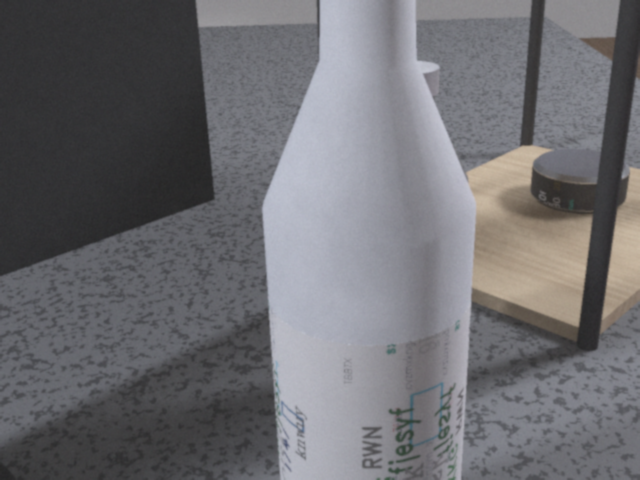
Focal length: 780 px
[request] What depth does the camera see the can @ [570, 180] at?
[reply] 68 cm
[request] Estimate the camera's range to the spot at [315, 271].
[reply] 26 cm
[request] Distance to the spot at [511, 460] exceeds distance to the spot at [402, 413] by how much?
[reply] 15 cm
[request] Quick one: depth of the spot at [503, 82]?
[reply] 117 cm
